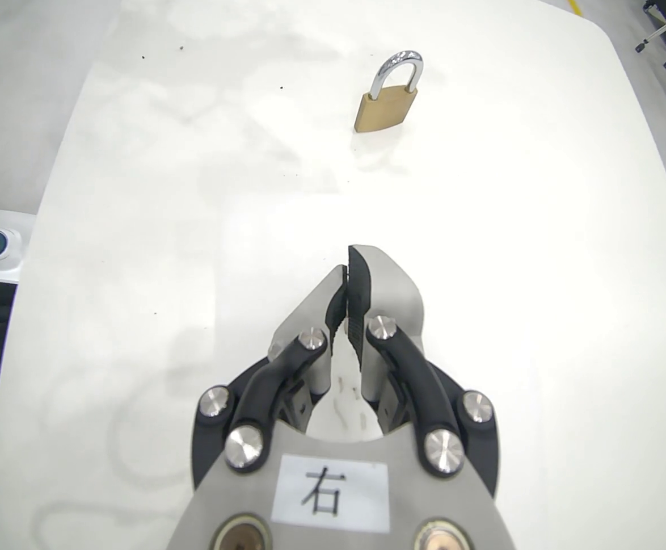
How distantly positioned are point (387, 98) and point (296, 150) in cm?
7.7

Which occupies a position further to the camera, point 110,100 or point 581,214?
point 581,214

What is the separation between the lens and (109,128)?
0.19m

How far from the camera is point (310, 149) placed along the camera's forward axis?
0.21 meters

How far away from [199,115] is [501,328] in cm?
27.7

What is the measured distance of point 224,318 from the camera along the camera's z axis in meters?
0.17

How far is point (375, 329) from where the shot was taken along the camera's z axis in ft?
0.28

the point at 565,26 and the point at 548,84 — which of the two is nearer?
the point at 548,84

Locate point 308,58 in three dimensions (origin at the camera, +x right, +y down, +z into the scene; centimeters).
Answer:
(-2.0, -19.2, 22.7)

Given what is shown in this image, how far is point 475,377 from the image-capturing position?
0.18 metres

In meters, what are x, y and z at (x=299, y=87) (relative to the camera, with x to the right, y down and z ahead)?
(-0.027, -0.159, 0.219)

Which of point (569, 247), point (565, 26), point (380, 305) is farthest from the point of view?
point (565, 26)

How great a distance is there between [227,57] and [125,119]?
10.0cm

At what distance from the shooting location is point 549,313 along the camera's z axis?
202mm

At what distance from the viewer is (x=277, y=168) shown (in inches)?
7.82

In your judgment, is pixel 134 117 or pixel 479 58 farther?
pixel 479 58

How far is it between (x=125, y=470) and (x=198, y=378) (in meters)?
0.06

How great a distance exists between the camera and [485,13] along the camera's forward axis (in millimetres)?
279

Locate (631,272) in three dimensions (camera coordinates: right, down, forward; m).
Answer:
(0.268, -0.002, 0.224)

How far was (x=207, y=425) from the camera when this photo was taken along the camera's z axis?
66 mm

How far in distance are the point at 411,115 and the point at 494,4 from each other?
0.760ft

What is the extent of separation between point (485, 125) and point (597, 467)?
28.6cm

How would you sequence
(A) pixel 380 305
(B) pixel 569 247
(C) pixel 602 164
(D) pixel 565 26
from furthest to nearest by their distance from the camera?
1. (D) pixel 565 26
2. (C) pixel 602 164
3. (B) pixel 569 247
4. (A) pixel 380 305
